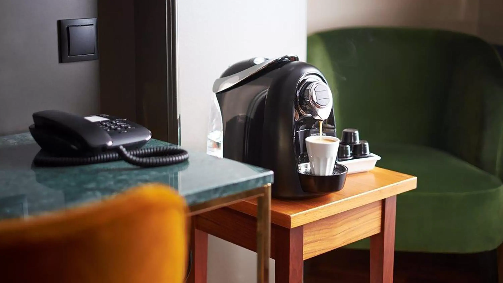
Can the hand, opened 0.15 feet, get around the white espresso cup?
=> Nope
How far away from the viewer does the wooden table top sit?
=> 5.7 feet
Let me know the depth of the black drip tray at x=322, y=180.
=> 5.6 feet
Would the black drip tray at x=322, y=180 go between two walls 0.4 feet apart?
=> Yep
So how far away from us is the coiled phone cord in this picture?
=> 5.0 feet
